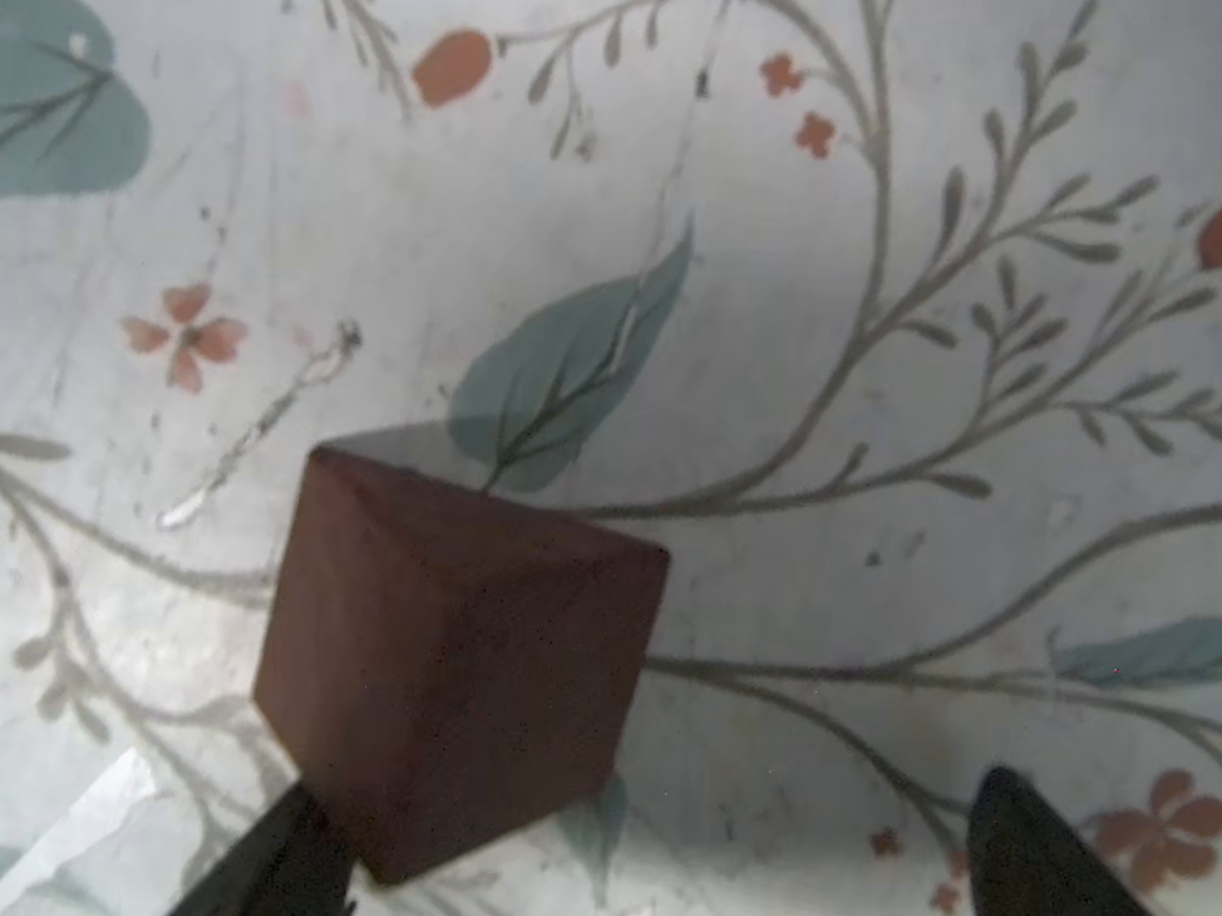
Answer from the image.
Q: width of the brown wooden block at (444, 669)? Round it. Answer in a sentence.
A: To fit around the brown wooden block at (444, 669), the fingers should spread 4 cm.
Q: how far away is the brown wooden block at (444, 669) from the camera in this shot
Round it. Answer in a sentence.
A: Measured from the camera, the brown wooden block at (444, 669) is 7 cm away.
